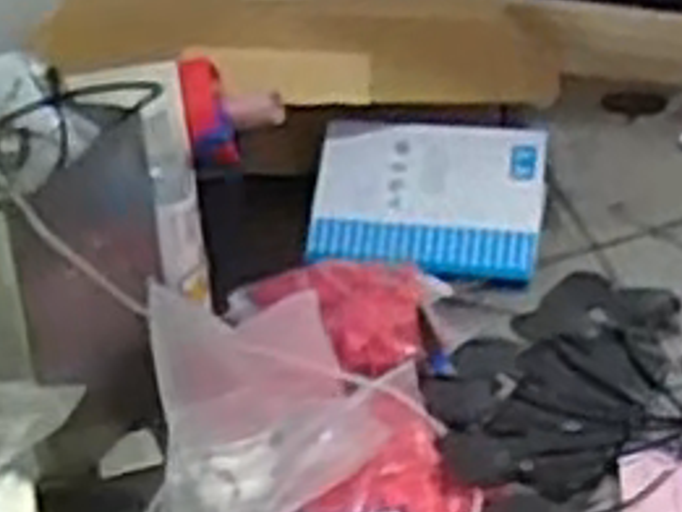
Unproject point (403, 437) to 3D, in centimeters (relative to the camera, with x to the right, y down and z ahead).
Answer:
(3.7, 10.8, 92.0)

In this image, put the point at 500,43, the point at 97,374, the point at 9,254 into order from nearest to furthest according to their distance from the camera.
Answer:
the point at 9,254 < the point at 97,374 < the point at 500,43

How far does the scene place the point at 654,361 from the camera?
3.347 feet

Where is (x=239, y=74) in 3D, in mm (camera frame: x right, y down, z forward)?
(-73, -131, 1137)

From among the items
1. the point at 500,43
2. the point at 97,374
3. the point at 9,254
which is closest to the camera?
the point at 9,254

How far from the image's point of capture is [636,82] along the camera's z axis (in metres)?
1.367

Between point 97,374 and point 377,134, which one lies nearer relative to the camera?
point 97,374

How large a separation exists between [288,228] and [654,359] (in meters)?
0.337

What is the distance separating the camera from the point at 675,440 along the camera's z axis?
36.78 inches

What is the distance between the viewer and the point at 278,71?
3.784ft

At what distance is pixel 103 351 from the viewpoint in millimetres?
953

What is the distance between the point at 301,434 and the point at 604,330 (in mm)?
268

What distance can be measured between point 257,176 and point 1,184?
1.101ft

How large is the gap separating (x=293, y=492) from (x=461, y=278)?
12.91 inches

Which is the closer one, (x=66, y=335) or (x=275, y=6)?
(x=66, y=335)

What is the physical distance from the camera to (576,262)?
1.155 metres

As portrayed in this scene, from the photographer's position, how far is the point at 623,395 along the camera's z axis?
0.978m

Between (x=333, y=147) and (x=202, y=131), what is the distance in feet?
0.408

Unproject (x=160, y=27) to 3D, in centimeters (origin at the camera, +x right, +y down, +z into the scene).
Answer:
(-13.0, -16.5, 114.3)

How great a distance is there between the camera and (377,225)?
3.819 feet

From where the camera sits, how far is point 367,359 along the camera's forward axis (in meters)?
1.026

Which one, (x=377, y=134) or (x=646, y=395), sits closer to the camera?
(x=646, y=395)

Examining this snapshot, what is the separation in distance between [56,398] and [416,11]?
1.824ft
